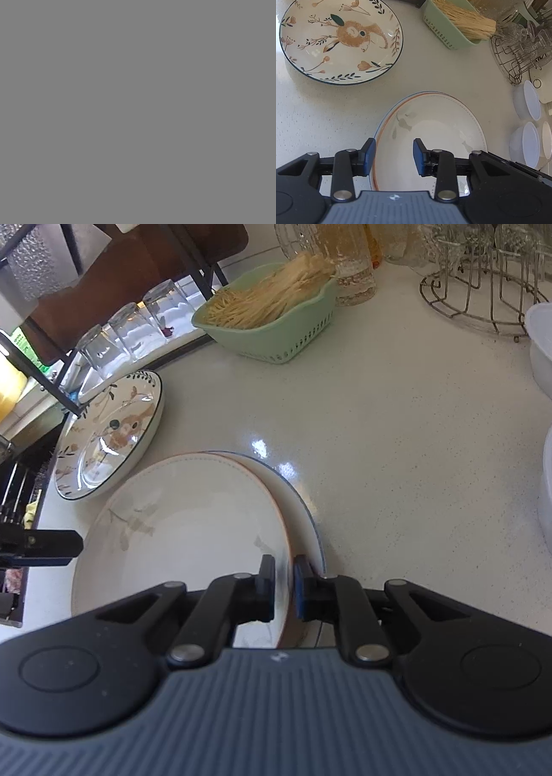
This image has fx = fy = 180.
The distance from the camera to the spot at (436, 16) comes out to 28.0 cm.
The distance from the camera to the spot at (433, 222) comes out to 4.9 cm.
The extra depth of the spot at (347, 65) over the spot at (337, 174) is 14.9 cm.
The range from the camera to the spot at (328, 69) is 20.6 cm.
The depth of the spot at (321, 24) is 21.2 cm.
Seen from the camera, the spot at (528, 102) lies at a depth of 46.5 cm.
